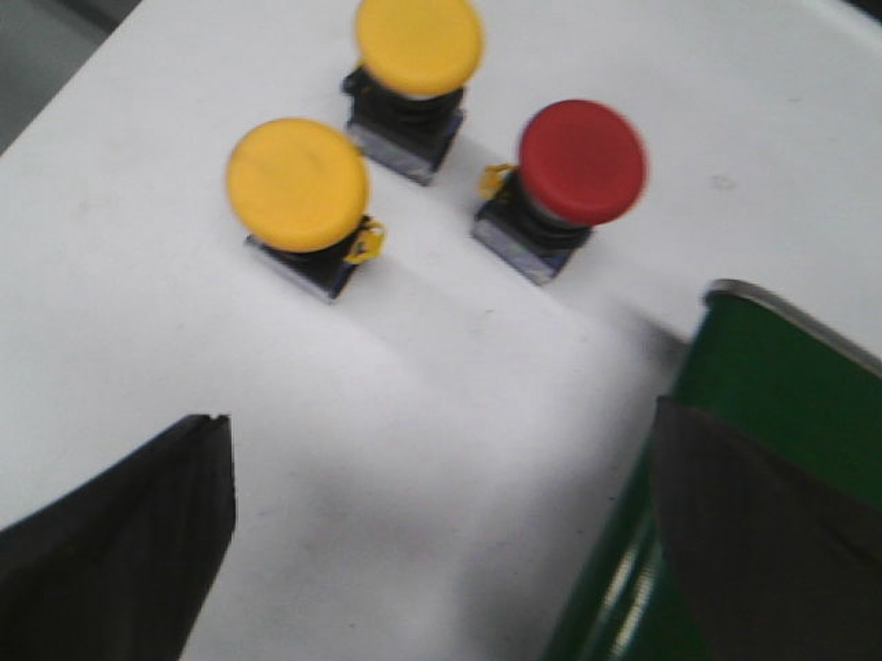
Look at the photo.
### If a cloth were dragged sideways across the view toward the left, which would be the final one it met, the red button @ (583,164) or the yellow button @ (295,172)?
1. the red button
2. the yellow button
2

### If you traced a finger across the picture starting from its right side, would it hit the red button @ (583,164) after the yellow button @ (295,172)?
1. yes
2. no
2

